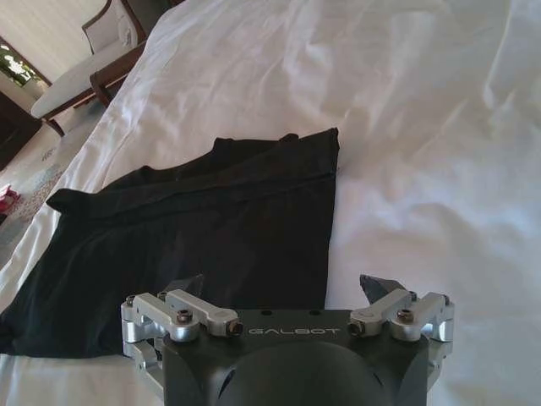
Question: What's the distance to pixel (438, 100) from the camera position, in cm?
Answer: Pixel (438, 100) sits about 36.3 cm away.

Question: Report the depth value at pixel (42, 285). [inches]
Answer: I'd estimate 18.4 in.

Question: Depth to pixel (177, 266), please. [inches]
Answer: Depth: 15.0 in.

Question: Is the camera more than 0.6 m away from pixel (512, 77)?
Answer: No.

